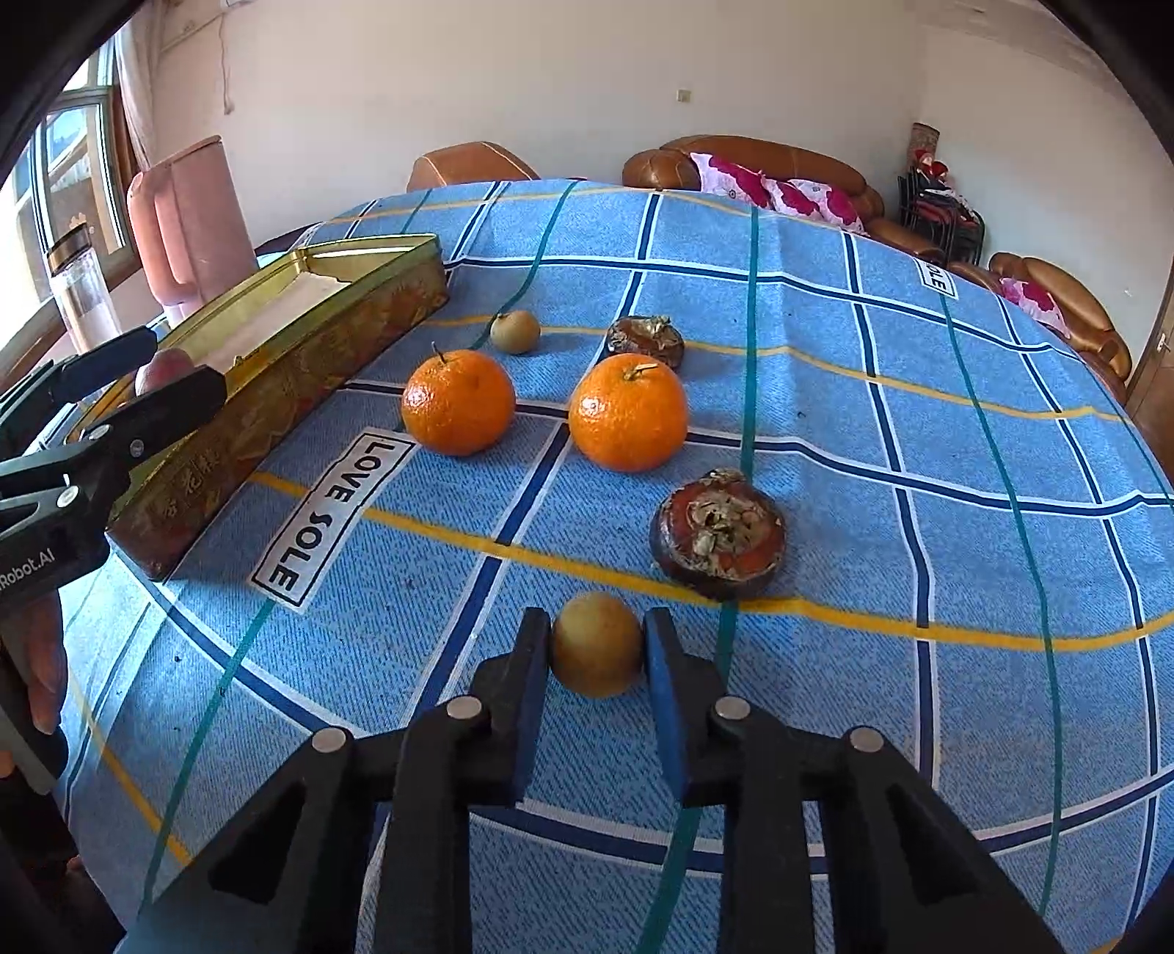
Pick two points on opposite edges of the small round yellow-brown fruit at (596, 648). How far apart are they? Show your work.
Actual size ~ 2.8 cm
Edges: (596, 591), (596, 697)
Size in pixels = 697 - 591 = 106 px
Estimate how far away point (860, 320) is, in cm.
23.7
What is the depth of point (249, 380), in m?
0.167
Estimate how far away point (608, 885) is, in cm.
8.2
